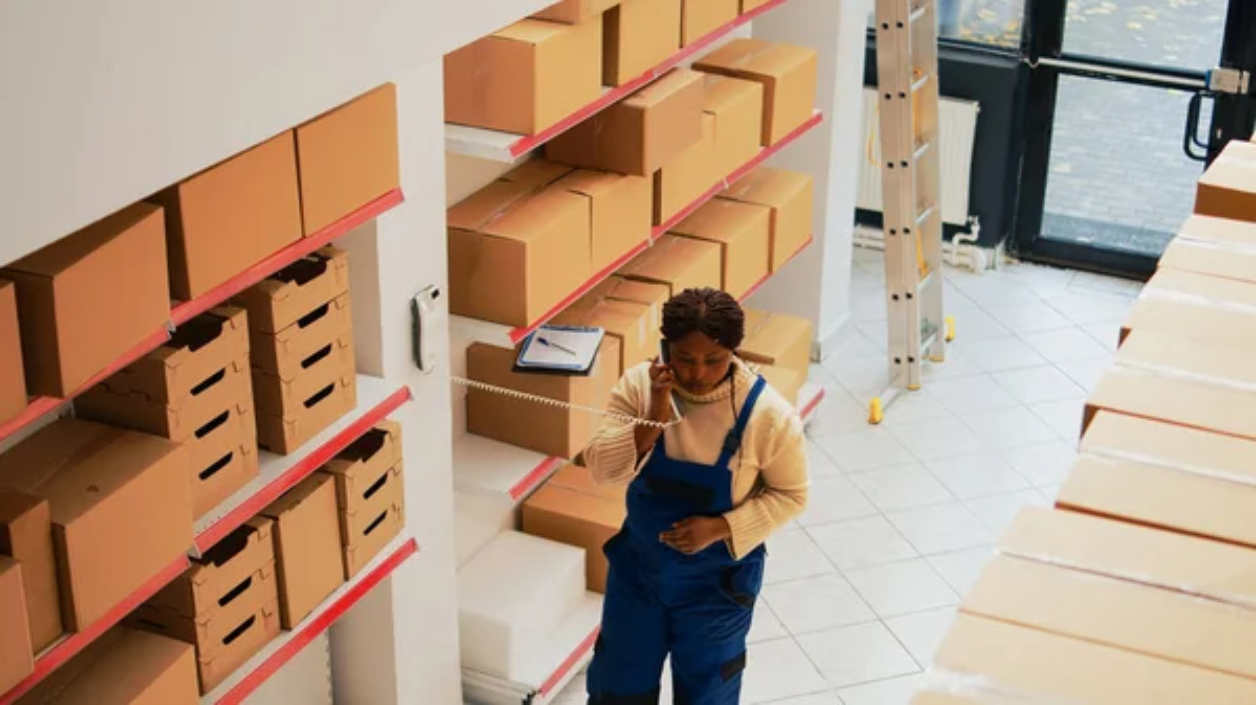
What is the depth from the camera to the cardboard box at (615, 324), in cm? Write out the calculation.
Edges: (553, 320), (658, 320)
Actual size parallel to the image plane ≈ 34.6 cm
Size in the image = 658 - 553 = 105 px
Focal length ≈ 1730 px
Distance = focal length × actual size / size in the image = 1730 × 34.6 / 105 = 570.1 cm
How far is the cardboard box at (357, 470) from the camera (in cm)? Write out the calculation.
Edges: (396, 421), (342, 507)
Actual size parallel to the image plane ≈ 26.7 cm
Size in the image = √((396 - 342)² + (507 - 421)²) = 102 px
Distance = focal length × actual size / size in the image = 1730 × 26.7 / 102 = 452.9 cm
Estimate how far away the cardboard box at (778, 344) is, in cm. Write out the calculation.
Edges: (744, 336), (812, 347)
Actual size parallel to the image plane ≈ 28.2 cm
Size in the image = √((812 - 744)² + (347 - 336)²) = 69 px
Distance = focal length × actual size / size in the image = 1730 × 28.2 / 69 = 707.0 cm
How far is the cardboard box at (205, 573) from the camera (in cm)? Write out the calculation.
Edges: (139, 610), (272, 521)
Actual size parallel to the image plane ≈ 37.3 cm
Size in the image = √((272 - 139)² + (610 - 521)²) = 160 px
Distance = focal length × actual size / size in the image = 1730 × 37.3 / 160 = 403.3 cm
